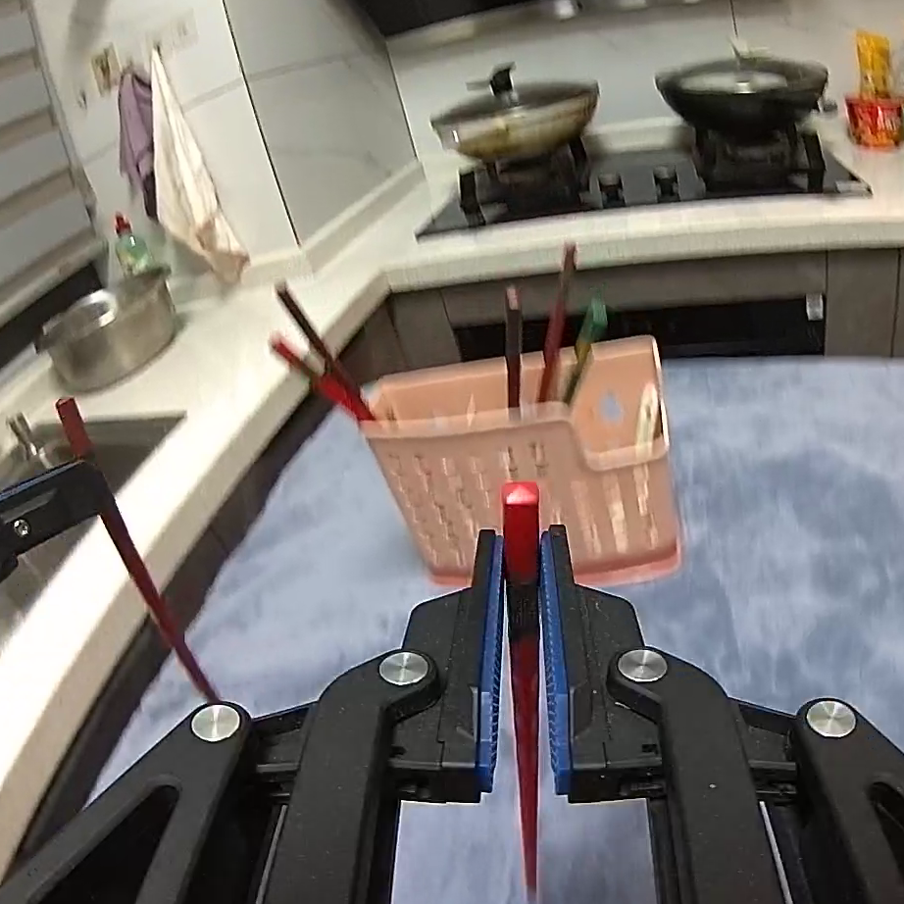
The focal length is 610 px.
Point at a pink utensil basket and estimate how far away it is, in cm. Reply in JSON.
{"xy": [447, 441], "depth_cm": 35.5}
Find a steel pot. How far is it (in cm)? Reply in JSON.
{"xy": [518, 123], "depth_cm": 94.3}
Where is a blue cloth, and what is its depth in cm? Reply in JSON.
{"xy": [877, 552], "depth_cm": 34.8}
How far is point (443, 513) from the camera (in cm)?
39.2
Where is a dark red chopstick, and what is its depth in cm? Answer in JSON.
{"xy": [120, 534], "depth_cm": 16.7}
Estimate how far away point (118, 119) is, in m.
0.834
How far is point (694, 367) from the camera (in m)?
0.603
